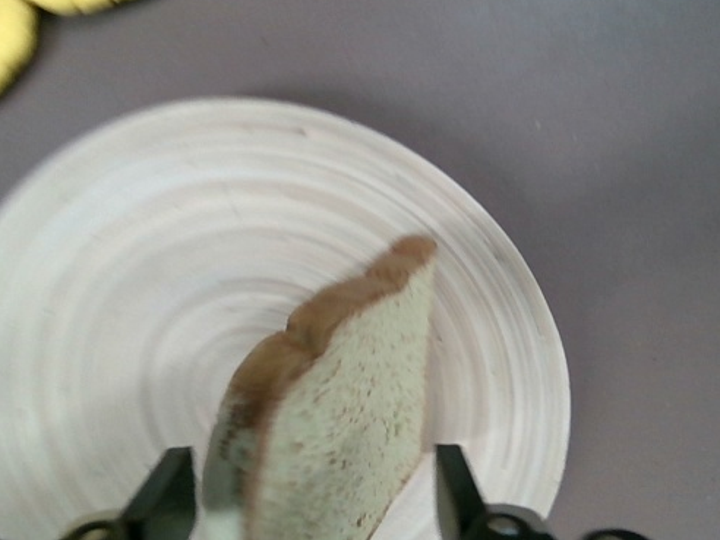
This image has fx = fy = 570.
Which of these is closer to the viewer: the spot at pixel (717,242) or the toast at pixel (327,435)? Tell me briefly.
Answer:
The toast at pixel (327,435), I think.
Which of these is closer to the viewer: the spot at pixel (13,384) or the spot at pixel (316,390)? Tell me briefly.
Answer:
The spot at pixel (316,390), I think.
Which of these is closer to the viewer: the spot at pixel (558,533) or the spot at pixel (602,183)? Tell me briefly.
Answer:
The spot at pixel (602,183), I think.
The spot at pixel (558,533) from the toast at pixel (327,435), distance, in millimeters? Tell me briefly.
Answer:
Best guess: 236 millimeters.
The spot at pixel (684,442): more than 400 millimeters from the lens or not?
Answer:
no
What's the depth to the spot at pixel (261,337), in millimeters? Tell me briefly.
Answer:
Roughly 293 millimeters.
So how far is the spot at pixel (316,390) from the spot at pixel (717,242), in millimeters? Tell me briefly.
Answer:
Straight line: 242 millimeters.
